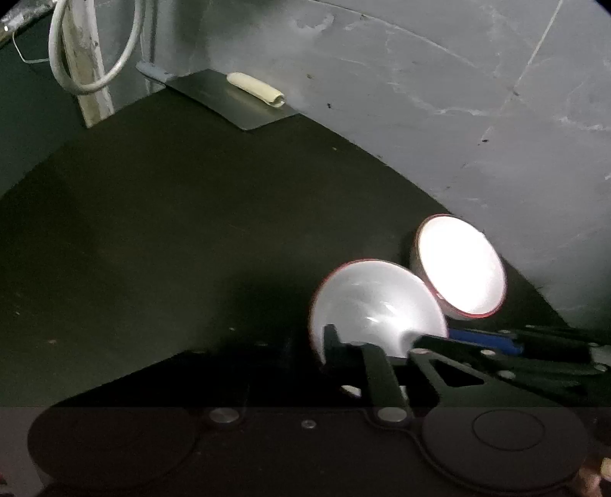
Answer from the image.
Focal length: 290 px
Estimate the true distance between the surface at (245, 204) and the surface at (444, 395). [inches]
8.0

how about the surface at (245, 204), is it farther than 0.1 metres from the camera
Yep

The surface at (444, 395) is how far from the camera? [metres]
0.060

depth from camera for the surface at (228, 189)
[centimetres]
23.4

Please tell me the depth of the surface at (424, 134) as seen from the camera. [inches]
9.6

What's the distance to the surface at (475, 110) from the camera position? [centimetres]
19.4

